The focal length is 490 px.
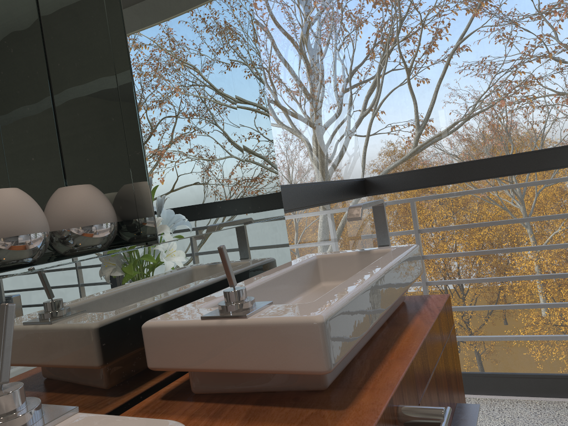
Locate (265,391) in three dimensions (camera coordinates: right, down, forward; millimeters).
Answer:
(-32, 316, 848)

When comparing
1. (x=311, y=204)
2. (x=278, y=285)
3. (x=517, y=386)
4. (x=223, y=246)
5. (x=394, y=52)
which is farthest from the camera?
(x=394, y=52)

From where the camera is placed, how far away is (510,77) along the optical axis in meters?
4.02

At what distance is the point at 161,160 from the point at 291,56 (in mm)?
3090

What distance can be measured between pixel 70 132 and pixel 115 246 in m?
0.27

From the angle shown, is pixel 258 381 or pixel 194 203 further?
pixel 194 203

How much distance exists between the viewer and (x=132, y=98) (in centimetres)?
99

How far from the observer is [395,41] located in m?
16.0

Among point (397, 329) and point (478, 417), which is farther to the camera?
point (478, 417)

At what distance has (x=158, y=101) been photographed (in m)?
1.05

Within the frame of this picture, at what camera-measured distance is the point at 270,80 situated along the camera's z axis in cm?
1079

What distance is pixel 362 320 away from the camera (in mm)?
865

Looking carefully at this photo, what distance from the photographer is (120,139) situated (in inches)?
40.0

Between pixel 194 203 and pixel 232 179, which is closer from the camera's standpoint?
pixel 194 203

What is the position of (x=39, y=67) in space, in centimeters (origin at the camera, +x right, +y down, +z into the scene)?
(-53, -31, 107)

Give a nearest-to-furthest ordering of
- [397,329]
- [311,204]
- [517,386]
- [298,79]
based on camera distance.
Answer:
[397,329] → [311,204] → [517,386] → [298,79]

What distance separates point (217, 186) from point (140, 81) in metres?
0.32

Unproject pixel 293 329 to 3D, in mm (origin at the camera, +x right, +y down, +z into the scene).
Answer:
(14, 180, 732)

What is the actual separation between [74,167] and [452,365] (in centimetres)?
104

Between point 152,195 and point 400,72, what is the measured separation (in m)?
4.13

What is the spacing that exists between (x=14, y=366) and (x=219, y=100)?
0.79 meters

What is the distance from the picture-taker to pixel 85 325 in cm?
83

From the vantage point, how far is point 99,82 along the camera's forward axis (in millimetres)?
1028
